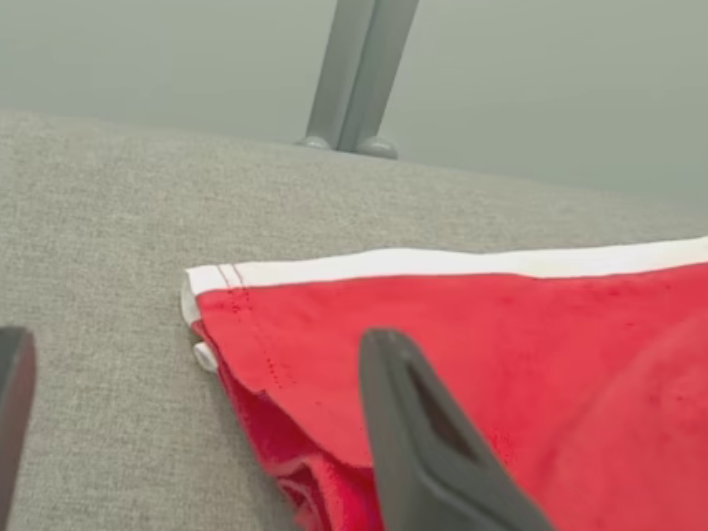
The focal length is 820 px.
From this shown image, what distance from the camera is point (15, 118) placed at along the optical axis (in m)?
0.39

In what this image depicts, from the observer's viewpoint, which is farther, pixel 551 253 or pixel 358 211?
pixel 358 211

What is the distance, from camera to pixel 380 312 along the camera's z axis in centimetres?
28.1

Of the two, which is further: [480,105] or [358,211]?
[480,105]

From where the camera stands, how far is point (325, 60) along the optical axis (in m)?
0.73

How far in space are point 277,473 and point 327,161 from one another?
0.24 metres

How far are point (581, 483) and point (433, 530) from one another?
15.9 cm

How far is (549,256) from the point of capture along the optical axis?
33.0 cm

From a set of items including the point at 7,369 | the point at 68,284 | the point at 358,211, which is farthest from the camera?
the point at 358,211

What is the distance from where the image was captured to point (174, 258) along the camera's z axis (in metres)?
0.30

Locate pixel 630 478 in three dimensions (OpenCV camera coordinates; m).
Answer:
(0.074, 0.058, 0.236)

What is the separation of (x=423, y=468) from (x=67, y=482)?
0.494 ft

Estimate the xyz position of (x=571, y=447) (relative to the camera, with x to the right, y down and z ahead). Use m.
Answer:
(0.060, 0.051, 0.241)

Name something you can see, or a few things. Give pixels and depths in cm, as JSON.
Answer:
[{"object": "garment", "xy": [688, 433], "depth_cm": 25.4}]

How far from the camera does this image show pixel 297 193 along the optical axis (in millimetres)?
378

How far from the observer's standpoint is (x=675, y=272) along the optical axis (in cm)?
33.6

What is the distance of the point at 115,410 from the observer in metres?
0.23

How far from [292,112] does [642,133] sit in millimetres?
332
